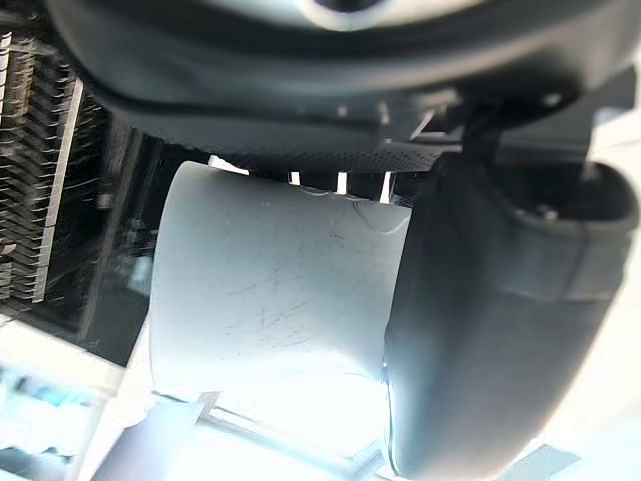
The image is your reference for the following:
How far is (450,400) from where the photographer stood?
0.059 m

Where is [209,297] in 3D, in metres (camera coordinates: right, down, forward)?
(-0.035, 0.012, 0.082)

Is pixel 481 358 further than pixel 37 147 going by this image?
No

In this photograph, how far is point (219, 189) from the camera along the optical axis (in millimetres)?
86

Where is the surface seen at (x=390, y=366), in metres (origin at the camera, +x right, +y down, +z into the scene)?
(0.014, 0.028, 0.075)

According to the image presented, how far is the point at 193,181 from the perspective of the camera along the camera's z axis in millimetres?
86

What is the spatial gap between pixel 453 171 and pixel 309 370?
0.207ft

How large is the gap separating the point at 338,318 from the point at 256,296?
23mm

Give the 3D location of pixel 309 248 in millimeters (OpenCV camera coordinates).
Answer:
(-7, -2, 84)

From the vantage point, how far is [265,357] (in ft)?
0.271

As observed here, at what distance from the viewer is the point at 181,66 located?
0.046 meters

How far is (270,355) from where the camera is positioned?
8.2 centimetres

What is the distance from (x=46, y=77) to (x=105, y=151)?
13.0cm

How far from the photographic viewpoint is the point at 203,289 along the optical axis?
8.2 cm

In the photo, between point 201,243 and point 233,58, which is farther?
point 201,243

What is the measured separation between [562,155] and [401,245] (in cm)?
4.4

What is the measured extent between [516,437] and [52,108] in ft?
2.377

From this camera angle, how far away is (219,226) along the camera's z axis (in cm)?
8.3

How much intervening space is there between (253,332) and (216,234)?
29mm

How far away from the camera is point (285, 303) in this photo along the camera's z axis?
8.2cm

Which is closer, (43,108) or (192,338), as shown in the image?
(192,338)

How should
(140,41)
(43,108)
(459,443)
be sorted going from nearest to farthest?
(140,41) → (459,443) → (43,108)

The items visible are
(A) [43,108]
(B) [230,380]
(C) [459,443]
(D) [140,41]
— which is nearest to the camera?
(D) [140,41]
